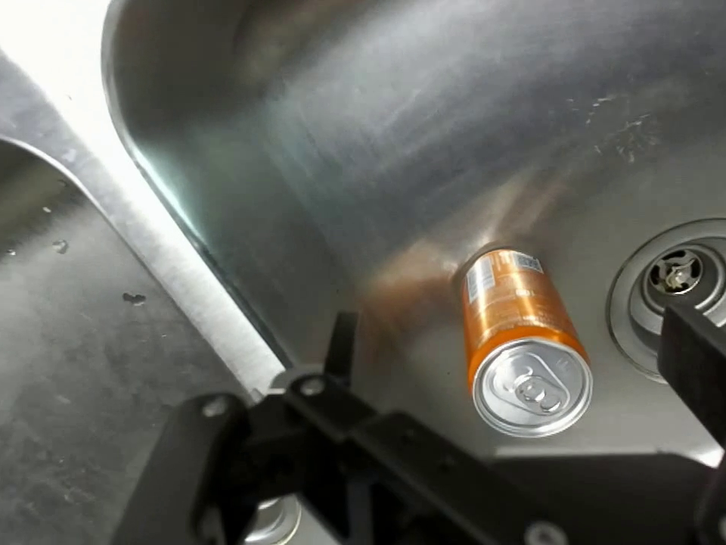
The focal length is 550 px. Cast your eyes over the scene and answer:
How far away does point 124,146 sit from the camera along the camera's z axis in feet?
0.67

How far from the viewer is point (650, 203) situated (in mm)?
307

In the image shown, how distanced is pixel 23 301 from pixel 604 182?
38.4 centimetres

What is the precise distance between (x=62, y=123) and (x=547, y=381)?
217mm

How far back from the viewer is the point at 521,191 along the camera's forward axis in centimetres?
31.3

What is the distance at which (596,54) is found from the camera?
27.7cm

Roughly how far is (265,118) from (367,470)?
9.52 inches

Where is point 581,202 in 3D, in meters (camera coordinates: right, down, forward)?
(0.128, -0.041, 0.312)

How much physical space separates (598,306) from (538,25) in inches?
6.80

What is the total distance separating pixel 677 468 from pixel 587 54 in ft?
0.82

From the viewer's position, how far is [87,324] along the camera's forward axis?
0.40 meters

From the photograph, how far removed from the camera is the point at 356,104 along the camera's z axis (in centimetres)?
30.3

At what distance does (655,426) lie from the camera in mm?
370

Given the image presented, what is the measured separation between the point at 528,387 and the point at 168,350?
0.26 m

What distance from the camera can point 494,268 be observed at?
30.4cm

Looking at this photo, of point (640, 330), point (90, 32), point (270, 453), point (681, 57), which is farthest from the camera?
point (640, 330)

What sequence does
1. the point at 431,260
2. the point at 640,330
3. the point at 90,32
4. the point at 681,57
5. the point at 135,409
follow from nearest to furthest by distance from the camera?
1. the point at 90,32
2. the point at 681,57
3. the point at 431,260
4. the point at 640,330
5. the point at 135,409

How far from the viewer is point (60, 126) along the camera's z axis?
0.20 meters

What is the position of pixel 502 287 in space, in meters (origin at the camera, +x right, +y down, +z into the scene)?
(0.073, 0.008, 0.282)

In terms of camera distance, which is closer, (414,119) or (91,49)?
(91,49)

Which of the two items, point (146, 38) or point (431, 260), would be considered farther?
point (431, 260)

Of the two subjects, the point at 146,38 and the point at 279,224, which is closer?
the point at 146,38

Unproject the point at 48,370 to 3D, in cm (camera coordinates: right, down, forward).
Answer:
(-22.4, 7.0, 41.7)
